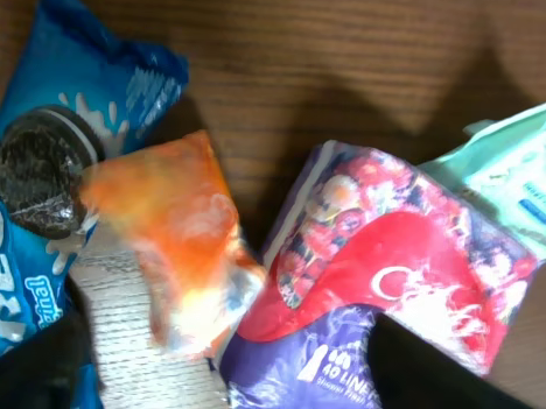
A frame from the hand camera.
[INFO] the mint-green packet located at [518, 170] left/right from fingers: right: 144 mm
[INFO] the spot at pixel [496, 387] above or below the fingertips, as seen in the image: below
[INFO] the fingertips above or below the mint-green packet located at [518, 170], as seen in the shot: below
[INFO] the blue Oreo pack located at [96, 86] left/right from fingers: left: 43 mm
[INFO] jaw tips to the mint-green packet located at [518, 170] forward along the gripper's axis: 100 mm
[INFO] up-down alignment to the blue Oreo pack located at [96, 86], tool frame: up: 50 mm
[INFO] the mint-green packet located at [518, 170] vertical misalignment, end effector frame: up: 5 mm
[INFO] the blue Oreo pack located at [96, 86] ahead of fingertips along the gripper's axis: 64 mm
